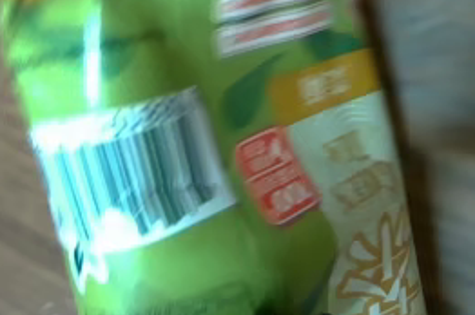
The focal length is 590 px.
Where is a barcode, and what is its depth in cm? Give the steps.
Pixel: (135, 178)
Endpoints: (49, 197), (216, 152)
Size in pixels = sqrt((216 - 49)^2 + (197 - 152)^2) = 173 px
Physical size: about 2.8 cm
Distance from the camera = focal length * physical size / size in pixels = 590 * 2.8 / 173 = 9.5 cm
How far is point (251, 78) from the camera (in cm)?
9.7
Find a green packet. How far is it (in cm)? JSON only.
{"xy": [178, 26], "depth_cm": 9.1}
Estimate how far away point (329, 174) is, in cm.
10.3
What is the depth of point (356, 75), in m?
0.110
